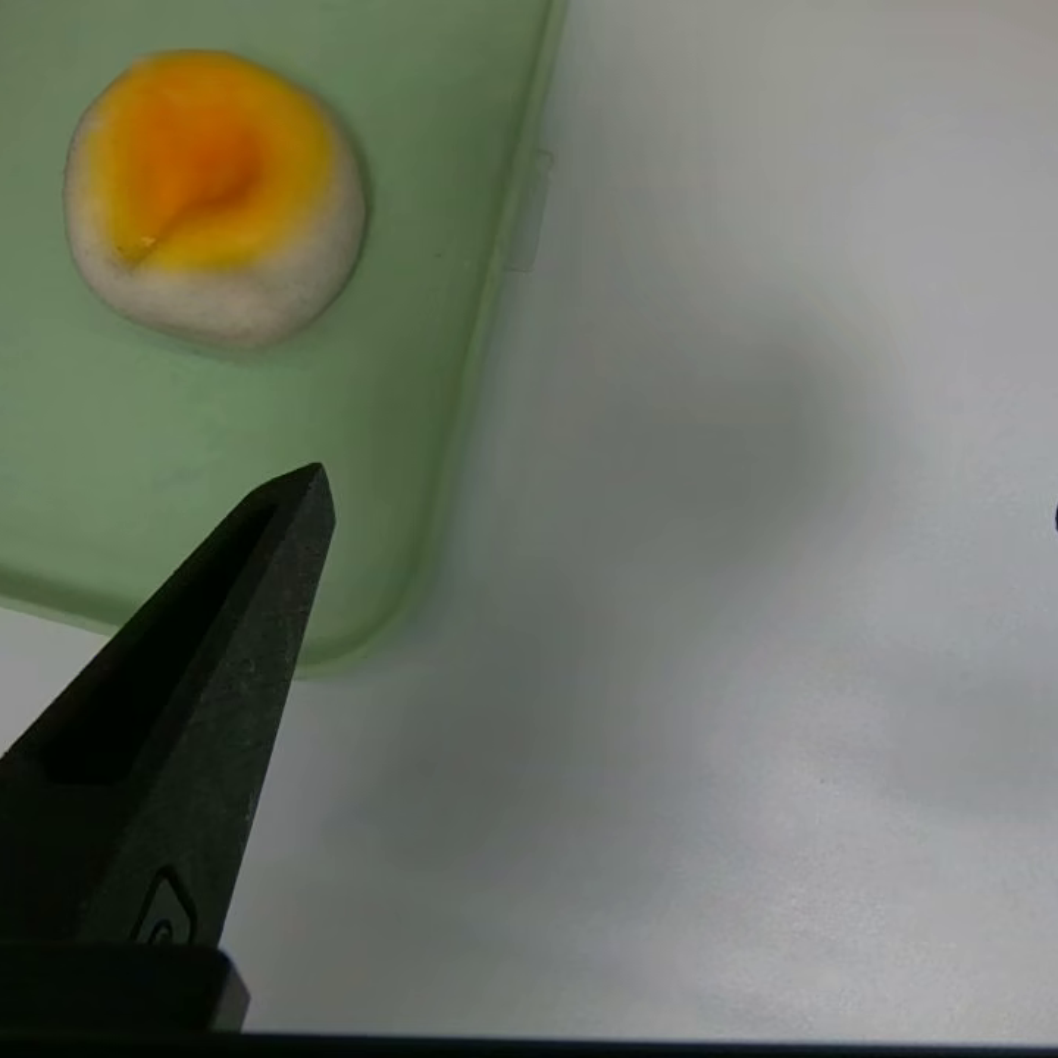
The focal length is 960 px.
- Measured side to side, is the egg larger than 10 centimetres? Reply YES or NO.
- NO
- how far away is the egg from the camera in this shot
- around 20.8 centimetres
